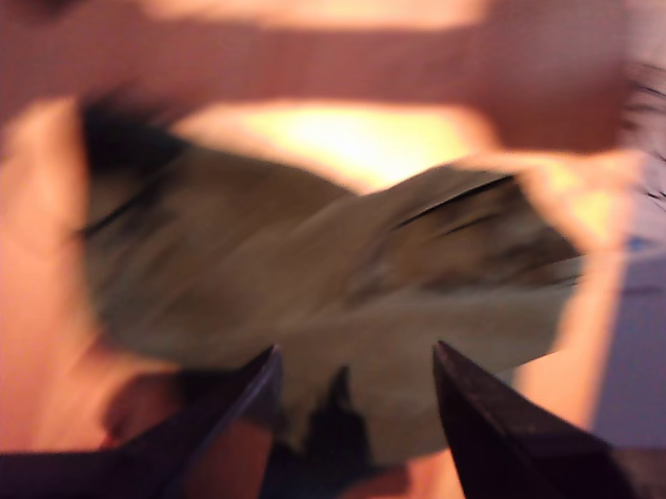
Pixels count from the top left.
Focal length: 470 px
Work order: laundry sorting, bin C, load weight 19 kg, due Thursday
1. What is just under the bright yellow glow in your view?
A crumpled olive-brown, cloth-like item
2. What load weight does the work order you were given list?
The work order lists a load weight of 19 kg.
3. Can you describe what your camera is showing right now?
A blurry view of a crumpled olive-brown, cloth-like item beyond my two dark gripper jaws, with a warm orange and yellow glow behind it.
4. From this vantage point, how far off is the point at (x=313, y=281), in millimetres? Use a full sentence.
The estimated depth of the point at (x=313, y=281) from the camera is 291 millimeters.
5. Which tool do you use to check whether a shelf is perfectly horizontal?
A spirit level
